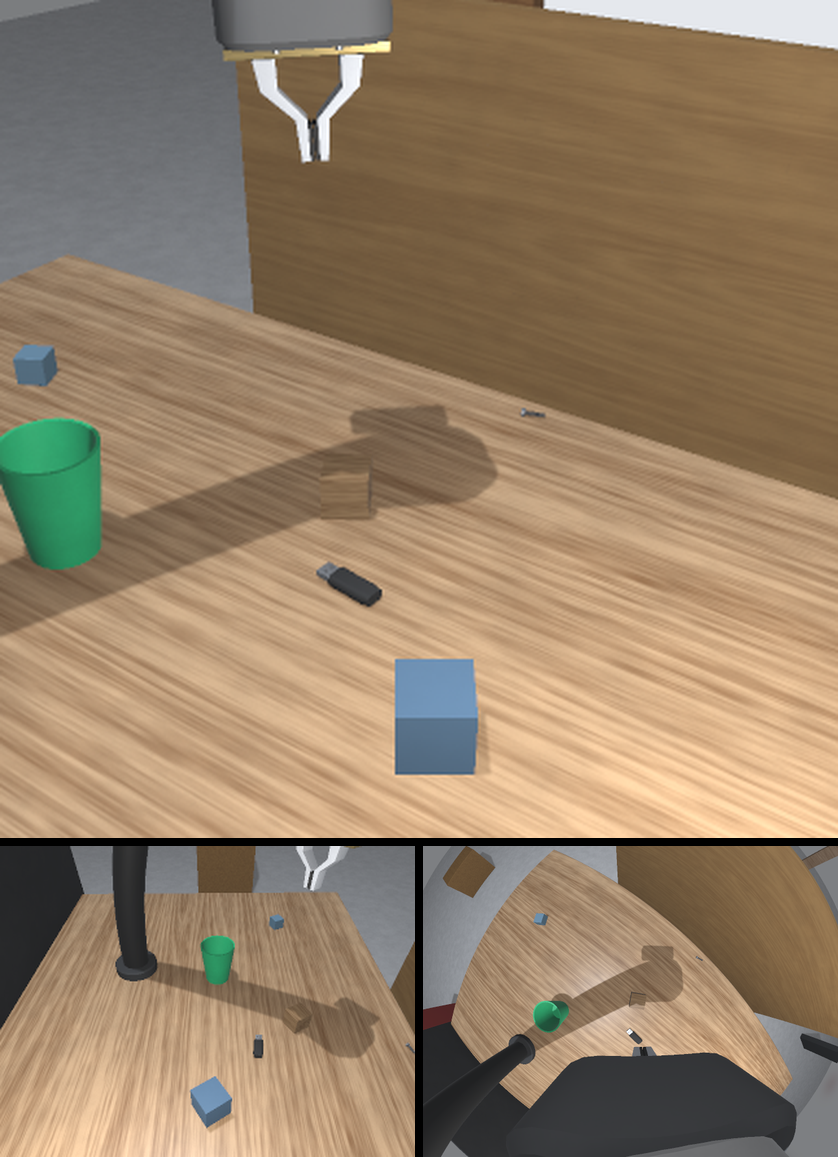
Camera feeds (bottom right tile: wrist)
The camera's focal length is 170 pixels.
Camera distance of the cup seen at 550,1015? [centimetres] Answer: That's 38.0cm.
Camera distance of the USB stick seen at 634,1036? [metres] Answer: The camera is 0.404m from the USB stick seen at 634,1036.
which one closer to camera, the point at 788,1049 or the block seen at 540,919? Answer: That's the block seen at 540,919.
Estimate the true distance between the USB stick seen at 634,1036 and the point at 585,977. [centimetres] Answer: About 18.9cm apart.
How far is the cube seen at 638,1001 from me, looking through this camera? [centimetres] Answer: It's roughly 36.9cm from the lens.
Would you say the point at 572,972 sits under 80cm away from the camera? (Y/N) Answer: Y.
